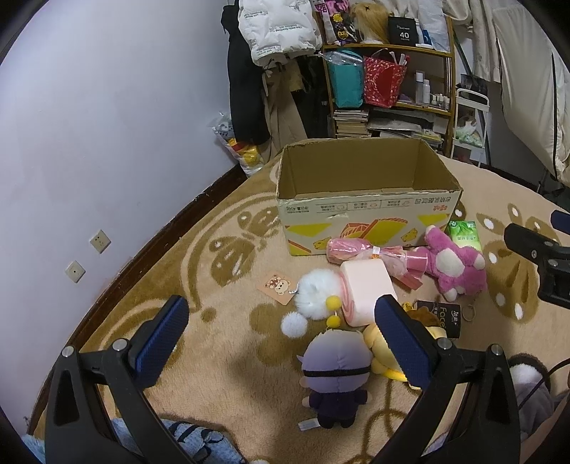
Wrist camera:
The camera depth at the yellow plush @ <379, 351> is 175 mm.
The camera is separated from the open cardboard box @ <367, 205> by 240 mm.
Of the grey-haired doll @ <335, 371> and the white pompom toy @ <316, 292>, the more remote from the camera is the white pompom toy.
The range from the camera to the paper tag @ <278, 287> is 296 mm.
Measured from the camera, the pink plush bear @ <452, 264> is 216 mm away.
Measured from the camera, the pink cushion roll @ <367, 289> is 217 mm away.
The yellow plush @ <379, 351> and the grey-haired doll @ <335, 371> sit about 48 mm from each other.
As the crow flies, the pink wrapped roll @ <360, 247> to the green tissue pack @ <463, 234> is 180 mm.
